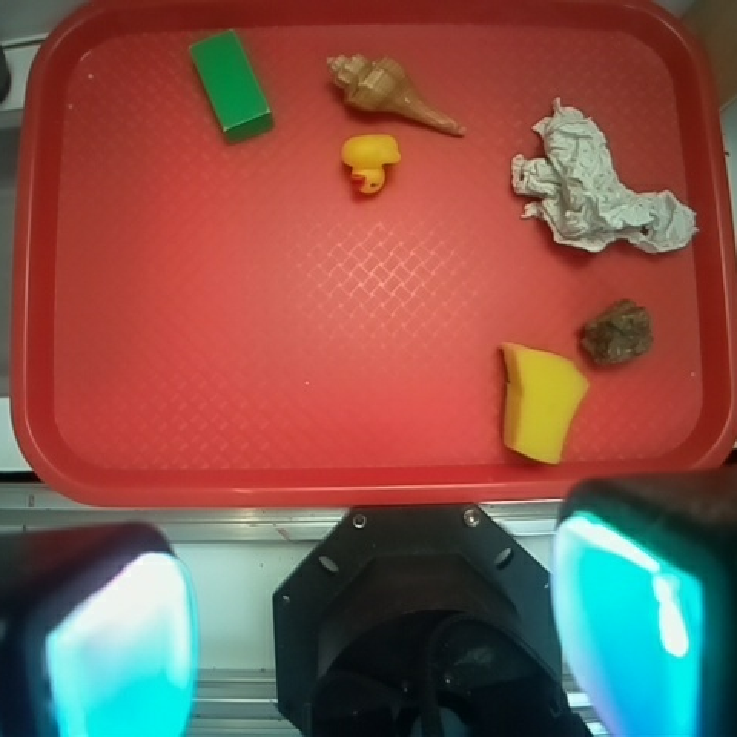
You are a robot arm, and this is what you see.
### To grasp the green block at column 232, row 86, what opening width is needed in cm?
3.0 centimetres

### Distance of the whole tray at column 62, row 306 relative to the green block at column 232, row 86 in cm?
15.8 centimetres

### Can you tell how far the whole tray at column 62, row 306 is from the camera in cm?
27.9 centimetres

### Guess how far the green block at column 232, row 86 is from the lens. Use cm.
28.1 centimetres

